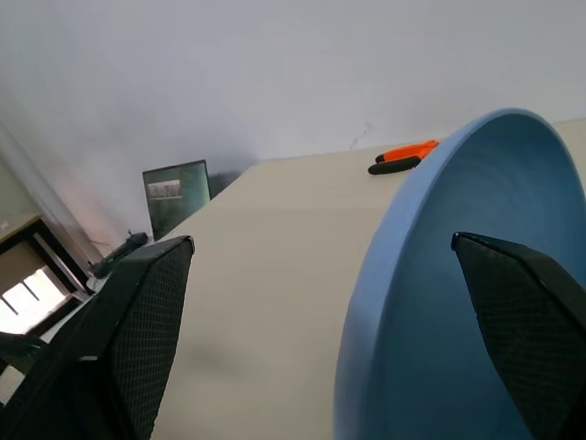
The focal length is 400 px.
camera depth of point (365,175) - 60 centimeters
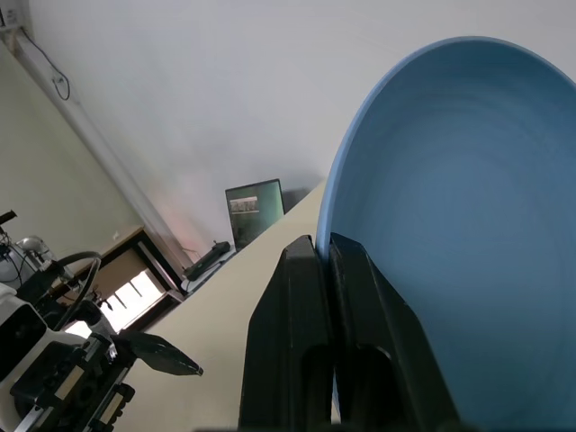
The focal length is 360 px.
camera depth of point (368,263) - 8 centimeters
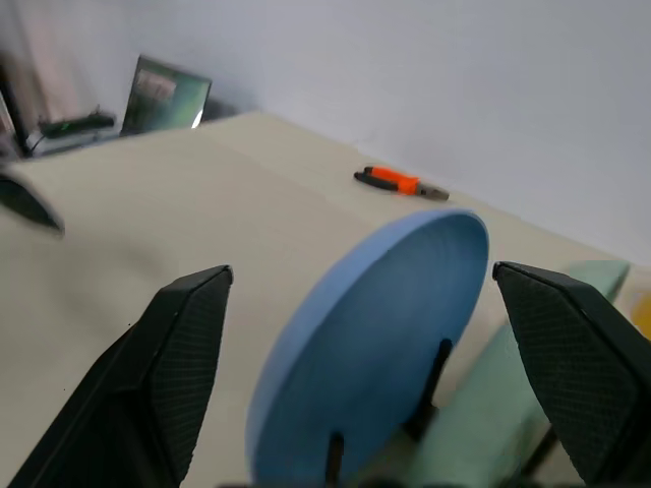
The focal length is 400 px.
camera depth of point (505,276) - 10 centimeters
